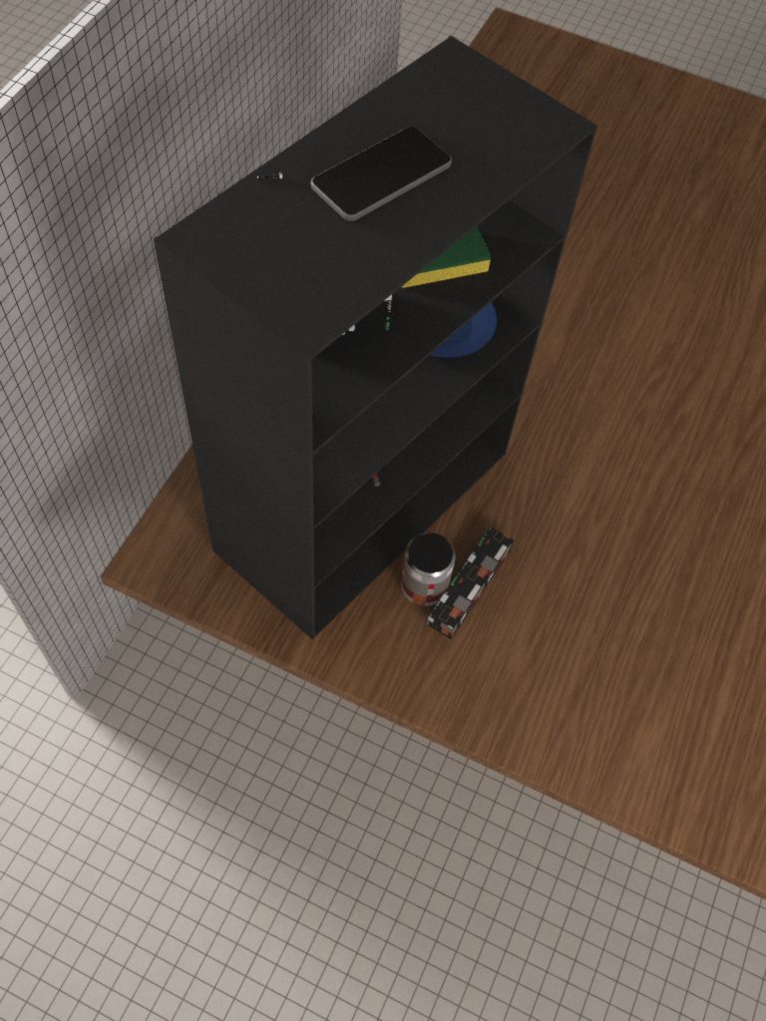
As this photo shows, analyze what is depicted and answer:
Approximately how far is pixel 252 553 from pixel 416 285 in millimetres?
473

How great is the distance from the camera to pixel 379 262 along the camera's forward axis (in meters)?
1.07

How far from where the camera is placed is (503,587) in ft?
5.42

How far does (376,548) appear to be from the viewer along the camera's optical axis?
1.67m

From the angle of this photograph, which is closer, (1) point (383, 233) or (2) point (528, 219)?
(1) point (383, 233)

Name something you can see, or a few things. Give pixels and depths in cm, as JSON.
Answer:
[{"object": "box", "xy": [470, 582], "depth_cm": 160.9}]

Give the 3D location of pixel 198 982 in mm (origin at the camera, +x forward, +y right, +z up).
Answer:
(2097, -367, -942)

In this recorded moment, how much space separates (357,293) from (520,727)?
76.1 centimetres

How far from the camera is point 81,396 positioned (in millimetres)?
1828

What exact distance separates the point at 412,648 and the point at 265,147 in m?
1.11

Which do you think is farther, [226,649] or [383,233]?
[226,649]

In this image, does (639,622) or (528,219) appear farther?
(639,622)

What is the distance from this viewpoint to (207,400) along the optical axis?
1.25 metres

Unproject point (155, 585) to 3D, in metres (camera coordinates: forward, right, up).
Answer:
(1.622, -0.352, -0.116)

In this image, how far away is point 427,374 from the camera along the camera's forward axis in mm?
1423

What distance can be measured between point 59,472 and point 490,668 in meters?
0.85

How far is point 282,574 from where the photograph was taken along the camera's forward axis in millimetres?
1486

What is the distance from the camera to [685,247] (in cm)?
203.8
